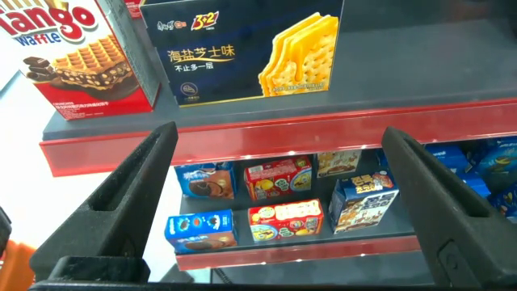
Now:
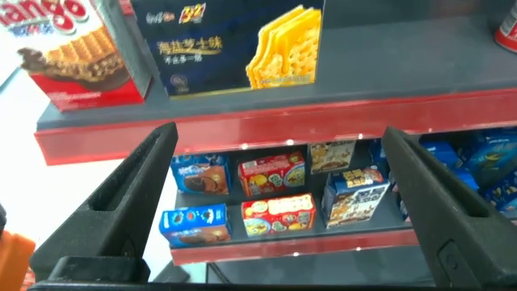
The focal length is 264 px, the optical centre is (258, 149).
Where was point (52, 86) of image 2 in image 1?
[58, 95]
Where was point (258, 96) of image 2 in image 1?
[269, 104]
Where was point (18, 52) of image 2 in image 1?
[24, 61]
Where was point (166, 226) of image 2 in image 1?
[172, 233]
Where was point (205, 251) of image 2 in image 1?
[210, 257]
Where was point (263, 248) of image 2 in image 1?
[268, 254]
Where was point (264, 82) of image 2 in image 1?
[277, 89]
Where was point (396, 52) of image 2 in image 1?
[410, 58]
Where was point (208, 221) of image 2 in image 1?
[215, 227]
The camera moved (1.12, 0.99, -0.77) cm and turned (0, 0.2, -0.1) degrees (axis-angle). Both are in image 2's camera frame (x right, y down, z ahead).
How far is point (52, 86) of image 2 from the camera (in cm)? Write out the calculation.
Same point in image 1: (58, 95)
Lens distortion: small
Corrected for the turn = (58, 95) rotated by (0, -0.2, 0.1) degrees = (57, 95)
Shift in y = 95 - 86 = 9 px, too small to triangulate
Depth ≈ 25.1 cm
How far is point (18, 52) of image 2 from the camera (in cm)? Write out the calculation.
Same point in image 1: (24, 61)
Lens distortion: small
Corrected for the turn = (24, 61) rotated by (0, -0.2, 0.1) degrees = (23, 60)
Shift in y = 60 - 52 = 8 px, too small to triangulate
Depth ≈ 22.1 cm
